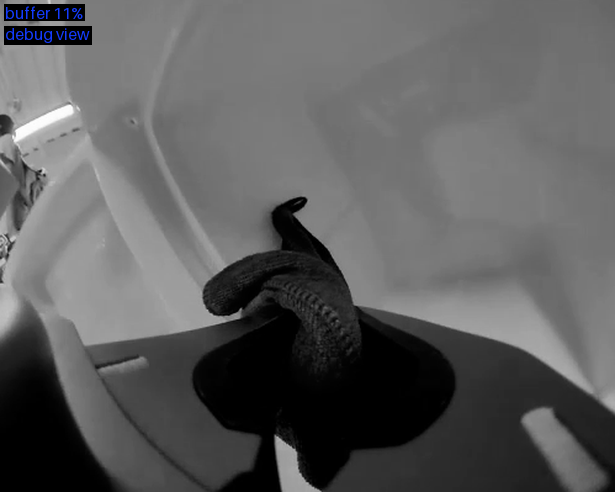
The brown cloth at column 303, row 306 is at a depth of 8.5 cm.
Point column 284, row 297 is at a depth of 9.0 cm.
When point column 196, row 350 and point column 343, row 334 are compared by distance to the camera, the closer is point column 196, row 350.
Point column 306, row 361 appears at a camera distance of 8.7 cm.
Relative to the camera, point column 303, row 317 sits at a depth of 8.6 cm.
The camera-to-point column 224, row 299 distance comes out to 10.0 cm.
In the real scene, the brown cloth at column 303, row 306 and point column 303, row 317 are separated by 0.6 cm, point to point.
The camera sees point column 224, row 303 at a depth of 10.0 cm.
